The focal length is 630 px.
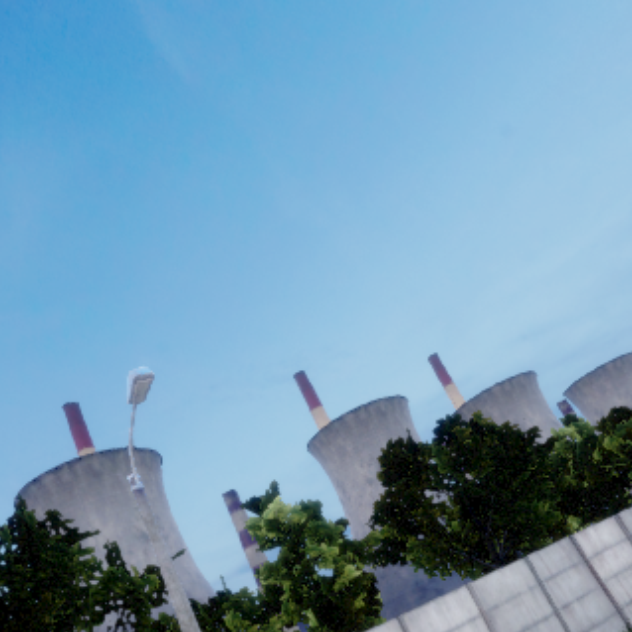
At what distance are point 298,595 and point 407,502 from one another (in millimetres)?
6714

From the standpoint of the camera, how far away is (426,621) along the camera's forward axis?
1642cm

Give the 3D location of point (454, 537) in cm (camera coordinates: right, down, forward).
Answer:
(564, 933, 2488)

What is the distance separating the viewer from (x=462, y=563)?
927 inches

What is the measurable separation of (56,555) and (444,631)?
10.8 metres

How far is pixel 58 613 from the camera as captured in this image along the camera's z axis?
53.0 ft

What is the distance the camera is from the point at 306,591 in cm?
1784

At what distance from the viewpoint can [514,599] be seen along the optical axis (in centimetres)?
1840

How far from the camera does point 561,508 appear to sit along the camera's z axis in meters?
28.0

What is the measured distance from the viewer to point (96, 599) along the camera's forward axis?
1505cm

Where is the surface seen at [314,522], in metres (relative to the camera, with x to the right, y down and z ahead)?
(-0.09, 6.84, 19.51)

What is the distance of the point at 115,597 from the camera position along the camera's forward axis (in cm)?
1495

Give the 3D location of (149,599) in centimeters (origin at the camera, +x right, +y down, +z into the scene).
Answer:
(-425, 733, 1481)

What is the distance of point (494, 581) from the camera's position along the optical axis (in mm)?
18476
